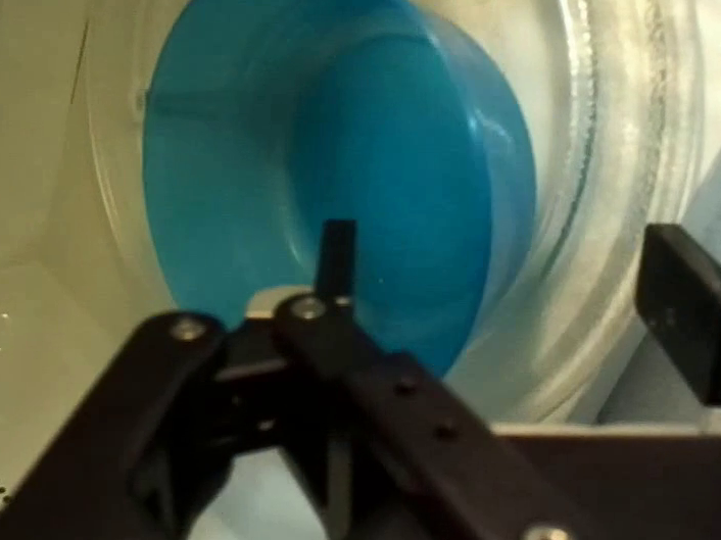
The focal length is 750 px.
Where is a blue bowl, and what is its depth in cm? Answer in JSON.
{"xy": [332, 112], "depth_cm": 24.2}
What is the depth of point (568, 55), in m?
0.198
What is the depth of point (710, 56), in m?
0.177
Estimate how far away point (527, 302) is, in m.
0.209
